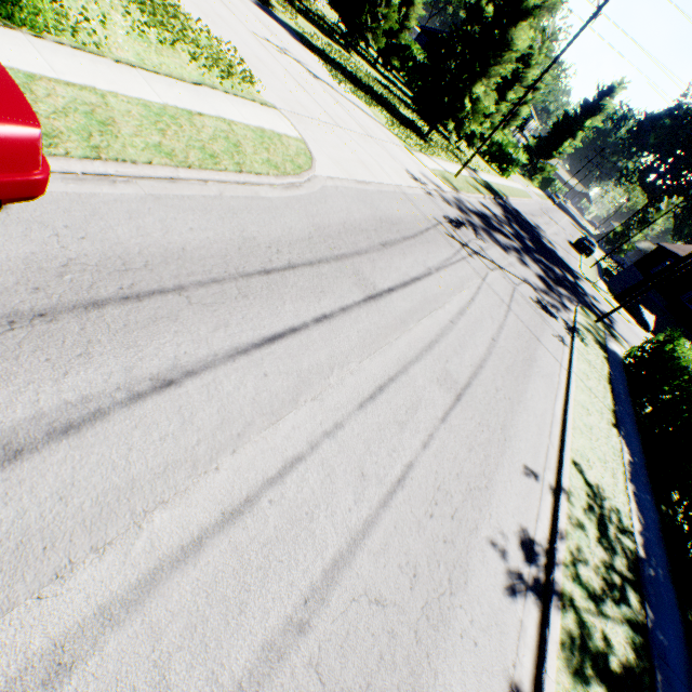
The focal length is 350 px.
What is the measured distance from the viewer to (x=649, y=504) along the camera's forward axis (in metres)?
8.98

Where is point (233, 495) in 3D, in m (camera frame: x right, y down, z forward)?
(-1.13, 1.50, 3.46)

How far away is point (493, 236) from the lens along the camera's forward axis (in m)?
18.0

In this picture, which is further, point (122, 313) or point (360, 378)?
point (360, 378)

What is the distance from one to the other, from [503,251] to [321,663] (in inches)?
705

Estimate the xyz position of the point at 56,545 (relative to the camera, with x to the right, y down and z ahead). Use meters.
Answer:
(-2.14, 1.48, 2.56)

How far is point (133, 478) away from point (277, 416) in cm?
162

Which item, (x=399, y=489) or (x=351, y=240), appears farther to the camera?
(x=351, y=240)

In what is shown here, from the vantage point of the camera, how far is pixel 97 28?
24.1ft

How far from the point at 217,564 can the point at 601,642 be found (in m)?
5.77

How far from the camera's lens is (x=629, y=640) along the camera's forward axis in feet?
17.8

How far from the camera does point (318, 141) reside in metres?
10.9

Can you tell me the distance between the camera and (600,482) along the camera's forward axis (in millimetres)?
8086

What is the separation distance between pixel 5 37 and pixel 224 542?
26.6ft

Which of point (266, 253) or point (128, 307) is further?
point (266, 253)

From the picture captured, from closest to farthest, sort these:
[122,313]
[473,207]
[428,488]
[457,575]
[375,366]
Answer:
[122,313]
[457,575]
[428,488]
[375,366]
[473,207]

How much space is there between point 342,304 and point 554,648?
19.1 feet

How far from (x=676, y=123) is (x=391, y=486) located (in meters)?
112

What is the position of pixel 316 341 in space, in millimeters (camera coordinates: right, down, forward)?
(-473, -77, 5500)

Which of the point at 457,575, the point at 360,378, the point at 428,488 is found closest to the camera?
the point at 457,575

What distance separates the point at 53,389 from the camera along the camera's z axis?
3.12 metres

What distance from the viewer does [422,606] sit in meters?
3.92

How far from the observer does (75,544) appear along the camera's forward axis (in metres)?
2.62
